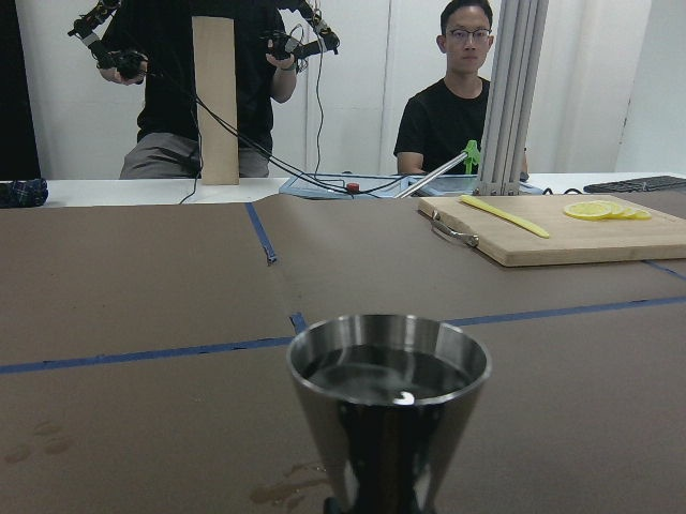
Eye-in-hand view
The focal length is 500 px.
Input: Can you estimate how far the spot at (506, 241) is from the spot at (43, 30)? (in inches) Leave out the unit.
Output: 91
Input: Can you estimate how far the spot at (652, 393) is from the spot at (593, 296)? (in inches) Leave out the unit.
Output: 6
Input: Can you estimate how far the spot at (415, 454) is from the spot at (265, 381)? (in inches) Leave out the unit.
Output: 7
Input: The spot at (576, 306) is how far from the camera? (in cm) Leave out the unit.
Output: 43
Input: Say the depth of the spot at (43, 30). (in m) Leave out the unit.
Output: 2.09
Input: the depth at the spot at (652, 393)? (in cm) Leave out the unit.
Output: 31
